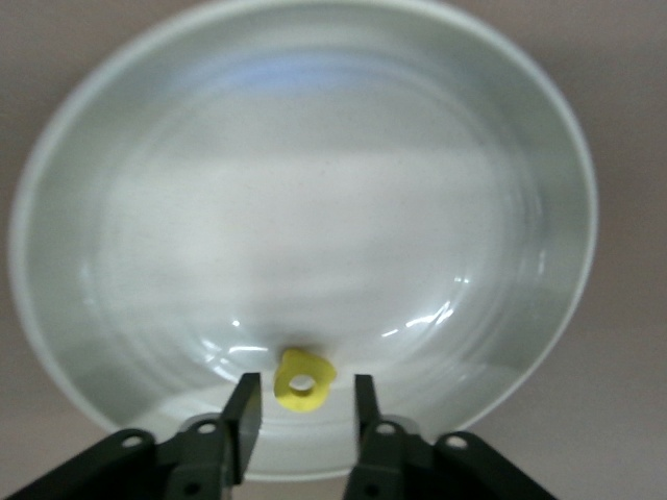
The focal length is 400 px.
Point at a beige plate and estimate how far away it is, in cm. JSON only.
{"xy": [313, 188], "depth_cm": 14.3}
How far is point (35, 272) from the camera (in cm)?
12.3
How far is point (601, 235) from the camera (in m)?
0.179
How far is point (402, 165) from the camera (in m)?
0.144
